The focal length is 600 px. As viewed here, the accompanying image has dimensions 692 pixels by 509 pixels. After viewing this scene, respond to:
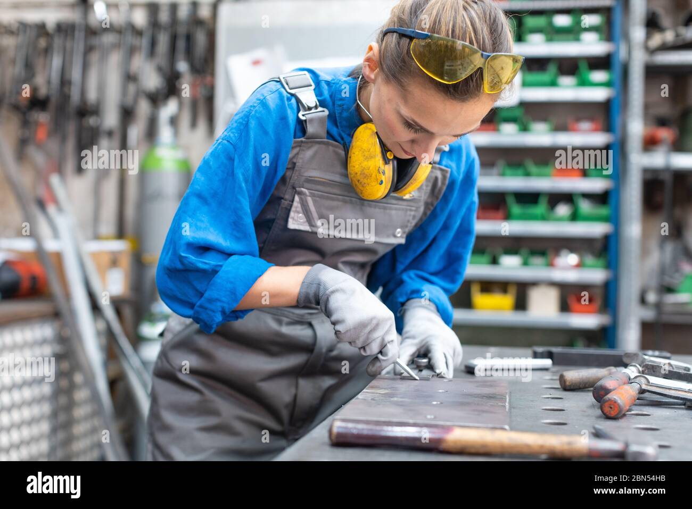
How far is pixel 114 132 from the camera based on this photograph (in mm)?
3857

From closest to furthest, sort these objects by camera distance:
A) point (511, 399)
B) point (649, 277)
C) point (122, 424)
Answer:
point (511, 399) < point (122, 424) < point (649, 277)

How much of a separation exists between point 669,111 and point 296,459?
13.0 feet

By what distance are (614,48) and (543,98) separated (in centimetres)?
48

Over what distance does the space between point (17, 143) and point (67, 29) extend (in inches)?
32.4

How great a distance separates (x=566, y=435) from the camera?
0.72 meters

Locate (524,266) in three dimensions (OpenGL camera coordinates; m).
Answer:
(1.02, -0.07, -3.43)

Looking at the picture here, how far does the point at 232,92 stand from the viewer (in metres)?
3.25

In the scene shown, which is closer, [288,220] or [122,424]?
[288,220]

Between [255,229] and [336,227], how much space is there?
6.4 inches

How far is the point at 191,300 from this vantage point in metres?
1.03

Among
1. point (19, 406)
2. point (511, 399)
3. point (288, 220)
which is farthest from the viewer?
point (19, 406)

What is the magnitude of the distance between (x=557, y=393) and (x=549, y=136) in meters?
2.67

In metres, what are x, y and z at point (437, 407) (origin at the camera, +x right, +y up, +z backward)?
(0.12, -0.20, -0.81)

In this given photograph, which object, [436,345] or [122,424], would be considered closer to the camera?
[436,345]

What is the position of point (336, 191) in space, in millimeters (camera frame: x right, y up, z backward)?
(-18, 124, -1194)

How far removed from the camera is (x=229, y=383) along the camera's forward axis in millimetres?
1237

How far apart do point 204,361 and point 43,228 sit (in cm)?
293

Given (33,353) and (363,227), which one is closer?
(363,227)

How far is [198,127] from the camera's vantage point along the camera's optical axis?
12.7ft

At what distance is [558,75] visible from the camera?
12.3ft

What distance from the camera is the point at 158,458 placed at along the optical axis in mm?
1225

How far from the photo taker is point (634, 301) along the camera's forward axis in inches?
133
